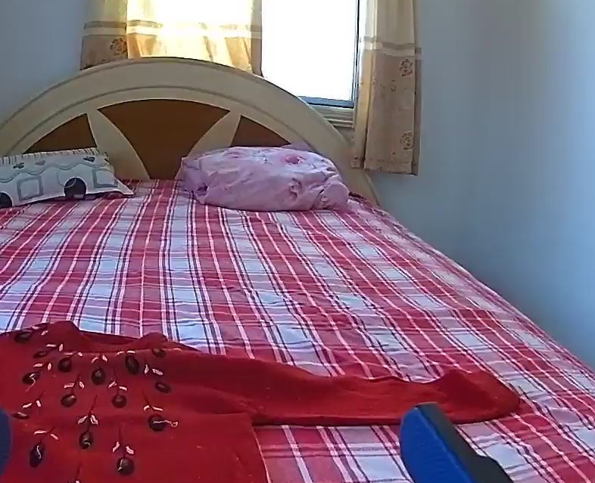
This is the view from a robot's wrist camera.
How far does the point at (449, 208) lie from the point of view of this shot?
Options: 0.98 m | 1.50 m | 2.28 m
-> 2.28 m
Is the point at (406, 390) further back in the scene than the point at (29, 201)?
Options: Yes | No
-> No
does the camera sit more than 1 m from the point at (44, 78)
Options: Yes | No
-> Yes
